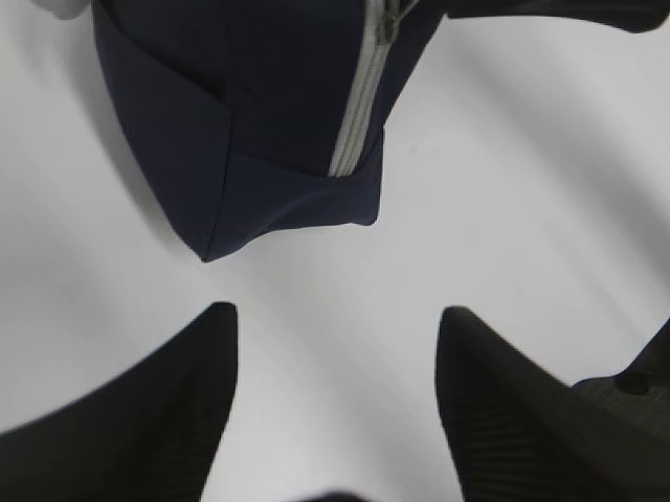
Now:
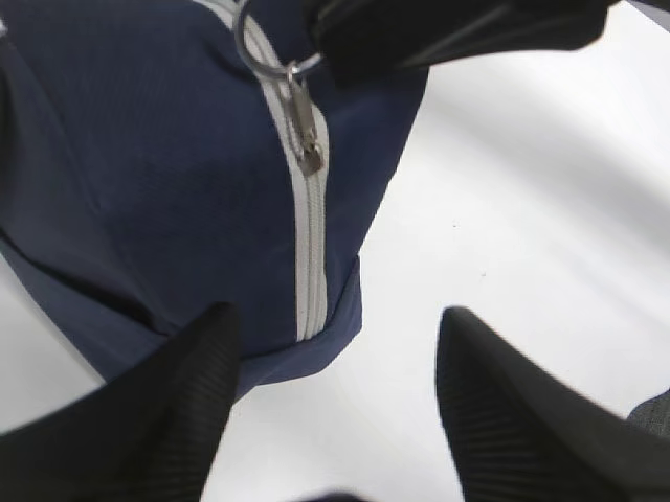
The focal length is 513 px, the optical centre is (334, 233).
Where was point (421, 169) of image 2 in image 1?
[451, 137]
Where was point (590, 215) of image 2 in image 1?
[592, 214]
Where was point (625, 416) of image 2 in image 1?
[570, 385]
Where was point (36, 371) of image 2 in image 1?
[97, 218]
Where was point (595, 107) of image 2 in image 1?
[626, 120]
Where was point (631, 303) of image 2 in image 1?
[605, 297]
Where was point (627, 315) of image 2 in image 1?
[598, 305]
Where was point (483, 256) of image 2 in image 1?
[485, 224]
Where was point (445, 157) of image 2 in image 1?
[476, 131]
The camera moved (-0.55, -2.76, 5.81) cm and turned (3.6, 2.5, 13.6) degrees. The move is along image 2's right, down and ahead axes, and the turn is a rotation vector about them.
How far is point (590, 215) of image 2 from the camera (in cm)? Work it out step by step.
In image 1: (592, 214)
Lens distortion: small
Corrected for the turn = (592, 214) rotated by (-3.6, -2.5, -13.6) degrees = (556, 190)
Disparity in x = 556 − 590 = -34 px
Pixels from centre = 556 − 334 = 222 px
Depth = (focal length × move right − pixels from centre × move ahead) ÷ disparity = (513 × (-0.55) − 222 × 5.81) ÷ (-34) = (-282.15 − 1289.82) ÷ (-34) = -1571.97 ÷ (-34) = 46.2 cm
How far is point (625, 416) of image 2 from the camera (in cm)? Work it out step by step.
In image 1: (570, 385)
Lens distortion: small
Corrected for the turn = (570, 385) rotated by (-3.6, -2.5, -13.6) degrees = (580, 359)
Disparity in y = 359 − 416 = -57 px
Pixels from centre = 359 − 233 = 126 px
Depth = (focal length × move down − pixels from centre × move ahead) ÷ disparity = (513 × (-2.76) − 126 × 5.81) ÷ (-57) = (-1415.88 − 732.06) ÷ (-57) = -2147.94 ÷ (-57) = 37.7 cm
